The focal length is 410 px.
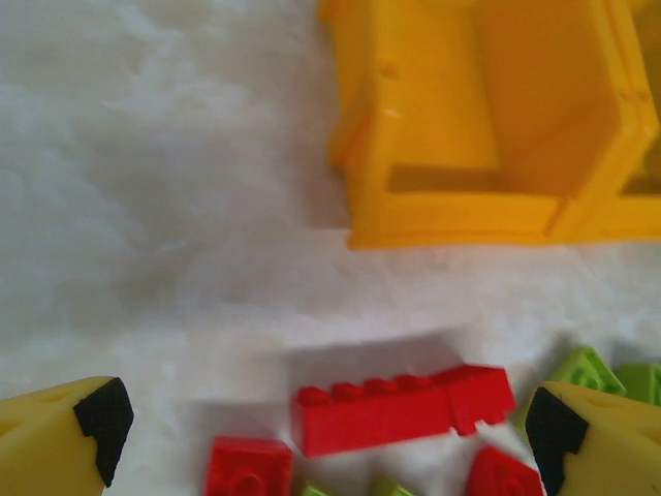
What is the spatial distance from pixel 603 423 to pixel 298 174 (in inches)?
6.80

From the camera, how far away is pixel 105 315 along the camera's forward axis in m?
0.177

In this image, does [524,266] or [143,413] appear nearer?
[143,413]

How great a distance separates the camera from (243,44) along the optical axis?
8.81 inches

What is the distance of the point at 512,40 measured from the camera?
0.241 metres

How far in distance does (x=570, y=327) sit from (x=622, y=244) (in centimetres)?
7.3

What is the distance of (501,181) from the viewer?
0.245 m

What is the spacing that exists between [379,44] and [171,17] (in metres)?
0.130

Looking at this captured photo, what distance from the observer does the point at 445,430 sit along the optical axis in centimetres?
17.2

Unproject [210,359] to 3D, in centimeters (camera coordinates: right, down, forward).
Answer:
(-5.1, 4.9, 18.4)

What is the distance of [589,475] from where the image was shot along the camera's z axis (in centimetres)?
7.4

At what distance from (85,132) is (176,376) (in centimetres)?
12.3

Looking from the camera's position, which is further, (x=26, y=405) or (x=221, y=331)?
(x=221, y=331)

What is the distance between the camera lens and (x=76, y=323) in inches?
6.83

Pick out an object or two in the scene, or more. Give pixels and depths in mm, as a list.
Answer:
- orange bin (465,217): 190 mm
- long red brick (382,414): 166 mm
- small red brick (249,470): 158 mm

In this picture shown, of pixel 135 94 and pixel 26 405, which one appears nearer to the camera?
pixel 26 405

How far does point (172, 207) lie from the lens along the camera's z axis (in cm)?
19.5

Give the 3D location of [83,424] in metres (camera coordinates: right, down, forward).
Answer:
(-0.047, 0.034, 0.079)
